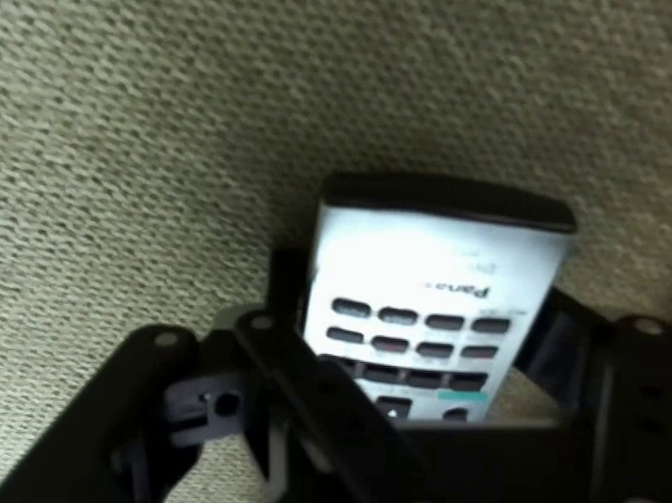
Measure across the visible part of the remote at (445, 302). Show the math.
True size ≈ 5.1 cm
Edge pixels: (307, 278), (536, 318)
Apparent size = sqrt((536 - 307)^2 + (318 - 278)^2) = 232 px
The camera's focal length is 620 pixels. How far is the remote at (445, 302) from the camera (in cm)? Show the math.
Depth = focal length * true size / apparent size = 620 * 5.1 / 232 = 13.6 cm
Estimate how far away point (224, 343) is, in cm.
12.5
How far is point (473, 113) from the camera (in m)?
0.15
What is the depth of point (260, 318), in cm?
12.4
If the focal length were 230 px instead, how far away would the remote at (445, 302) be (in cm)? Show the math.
Depth = focal length * true size / apparent size = 230 * 5.1 / 232 = 5.1 cm
